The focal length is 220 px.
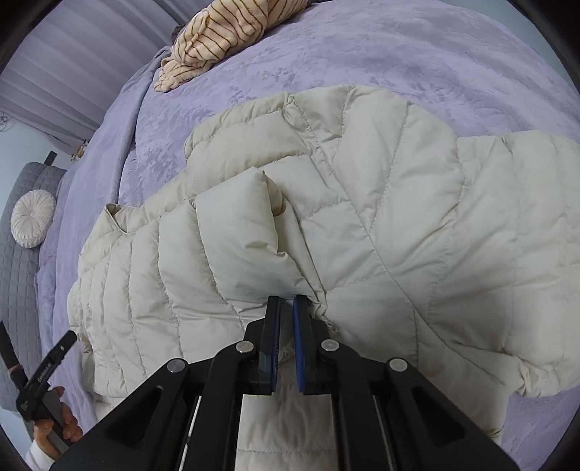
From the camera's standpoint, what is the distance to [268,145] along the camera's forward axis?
0.422ft

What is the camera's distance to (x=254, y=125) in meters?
0.133

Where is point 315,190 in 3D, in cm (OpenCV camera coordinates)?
(1.7, -3.0, 11.5)

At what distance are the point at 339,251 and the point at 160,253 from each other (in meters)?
0.111

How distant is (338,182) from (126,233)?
224mm

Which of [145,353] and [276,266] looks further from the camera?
[145,353]

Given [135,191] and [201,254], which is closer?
[201,254]

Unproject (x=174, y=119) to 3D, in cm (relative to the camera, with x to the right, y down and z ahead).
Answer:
(-16.8, -19.7, 27.0)

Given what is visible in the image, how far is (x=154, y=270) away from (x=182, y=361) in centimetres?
8.4

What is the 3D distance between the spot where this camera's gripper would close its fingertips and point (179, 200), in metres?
0.130

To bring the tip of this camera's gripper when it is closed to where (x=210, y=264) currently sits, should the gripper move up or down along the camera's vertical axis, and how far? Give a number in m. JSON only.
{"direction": "up", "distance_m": 0.028}

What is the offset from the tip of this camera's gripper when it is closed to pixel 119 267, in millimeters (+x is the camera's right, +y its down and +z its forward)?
(-139, -20, 21)

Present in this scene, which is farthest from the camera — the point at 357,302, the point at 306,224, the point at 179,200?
the point at 179,200

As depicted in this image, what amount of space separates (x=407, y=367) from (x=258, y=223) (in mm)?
85

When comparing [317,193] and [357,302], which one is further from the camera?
[317,193]

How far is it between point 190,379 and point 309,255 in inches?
3.01

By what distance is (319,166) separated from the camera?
11.9 cm

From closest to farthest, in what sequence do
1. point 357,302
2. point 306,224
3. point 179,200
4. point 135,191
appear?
point 357,302 → point 306,224 → point 179,200 → point 135,191

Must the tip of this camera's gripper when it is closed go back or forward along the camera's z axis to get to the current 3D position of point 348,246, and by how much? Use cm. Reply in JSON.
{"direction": "back", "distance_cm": 2.8}

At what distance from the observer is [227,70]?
0.848ft

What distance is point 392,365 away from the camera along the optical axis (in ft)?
0.211

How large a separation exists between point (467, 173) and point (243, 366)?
0.136 meters

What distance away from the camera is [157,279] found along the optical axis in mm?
129

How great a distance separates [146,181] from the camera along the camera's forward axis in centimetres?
24.4

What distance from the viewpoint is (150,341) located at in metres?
0.126

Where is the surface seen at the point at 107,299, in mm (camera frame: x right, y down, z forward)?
(-151, 44, 143)

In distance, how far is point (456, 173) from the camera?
0.271ft
